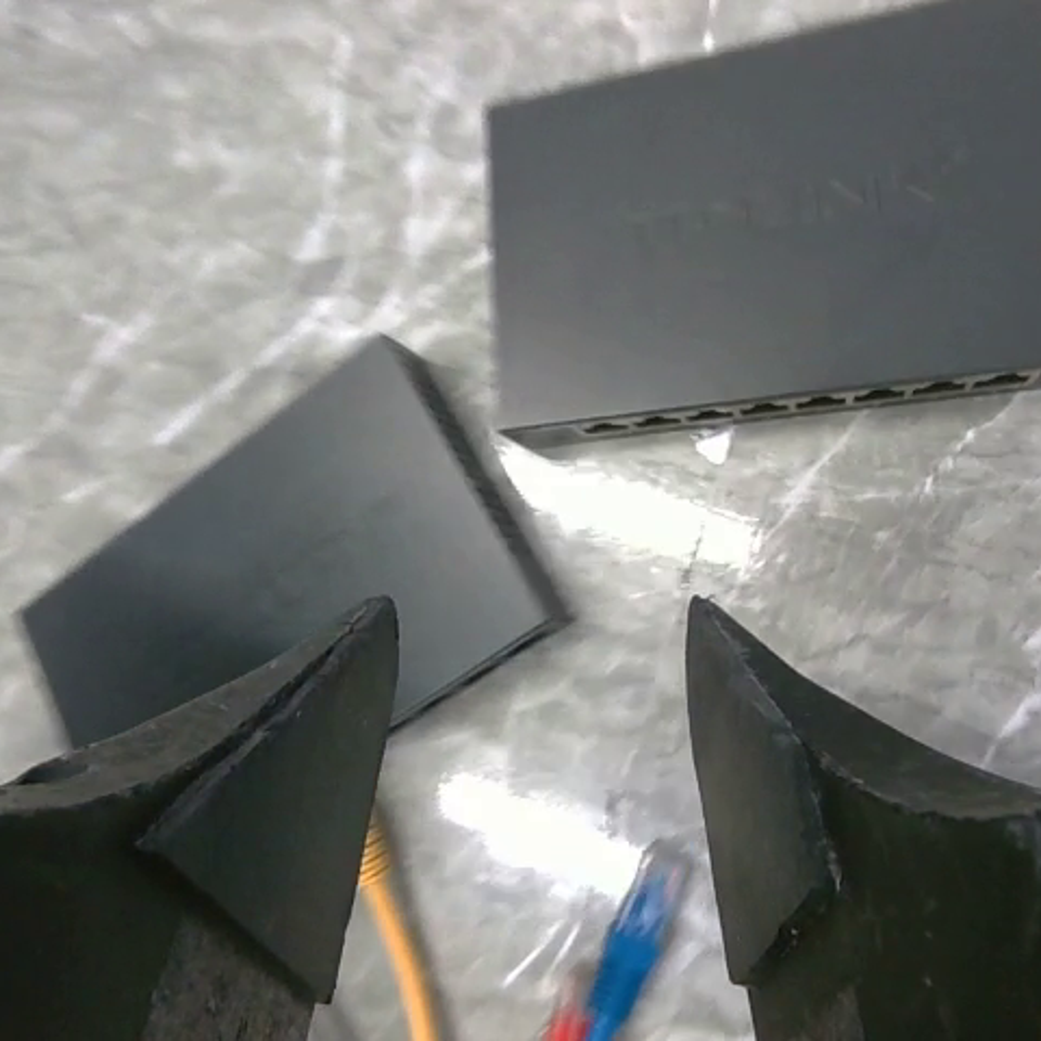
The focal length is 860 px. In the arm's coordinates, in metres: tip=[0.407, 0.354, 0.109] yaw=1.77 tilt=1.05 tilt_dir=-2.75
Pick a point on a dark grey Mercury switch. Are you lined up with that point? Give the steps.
Dark grey Mercury switch: pixel (866, 211)
Going straight down, the gripper lands at: (662, 629)
Error right in the image ≈ 0.060 m
Error up in the image ≈ 0.105 m
Image right, in the arm's axes = (cos(yaw), sin(yaw)) = (cos(1.77), sin(1.77)) = (-0.198, 0.980)
Image up, in the arm's axes = (-sin(yaw), cos(yaw)) = (-0.980, -0.198)
Move = error right * image right + error up * image up = 0.060 * (-0.198, 0.980) + 0.105 * (-0.980, -0.198) = (-0.115, 0.038) m
Target = tip + move = (0.407, 0.354) + (-0.115, 0.038) = (0.292, 0.392) m
Distance to move = sqrt((-0.115)^2 + 0.038^2) = 0.121 m
Lined up (within 0.02 m)? 0.121 >= 0.02, so no
